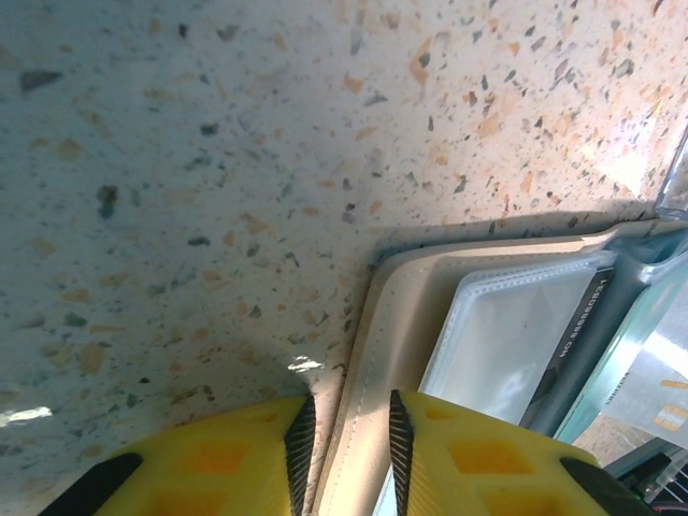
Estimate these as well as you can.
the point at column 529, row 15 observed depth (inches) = 2.6
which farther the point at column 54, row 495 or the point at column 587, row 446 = point at column 587, row 446
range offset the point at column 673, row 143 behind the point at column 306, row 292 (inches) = 1.5
